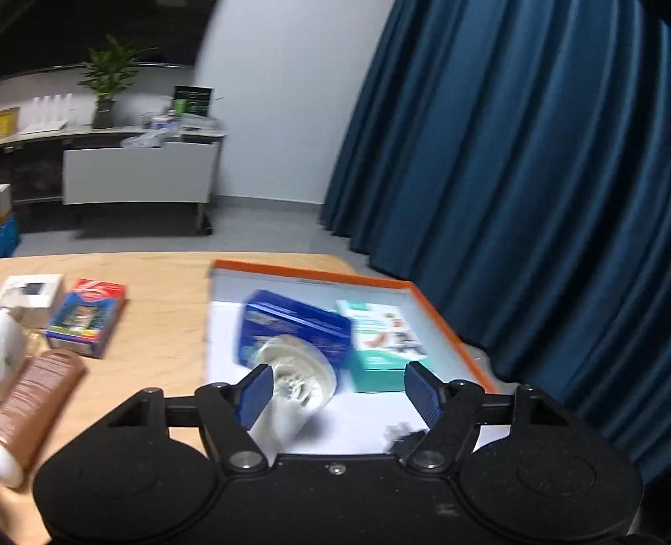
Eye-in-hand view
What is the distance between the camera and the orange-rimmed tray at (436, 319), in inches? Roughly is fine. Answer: 12
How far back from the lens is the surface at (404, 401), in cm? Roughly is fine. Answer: 25
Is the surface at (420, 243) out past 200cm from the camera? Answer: No
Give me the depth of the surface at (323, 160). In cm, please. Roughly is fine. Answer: 163
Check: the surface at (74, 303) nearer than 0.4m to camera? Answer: Yes
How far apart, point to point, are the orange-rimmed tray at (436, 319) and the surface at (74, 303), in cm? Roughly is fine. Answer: 35
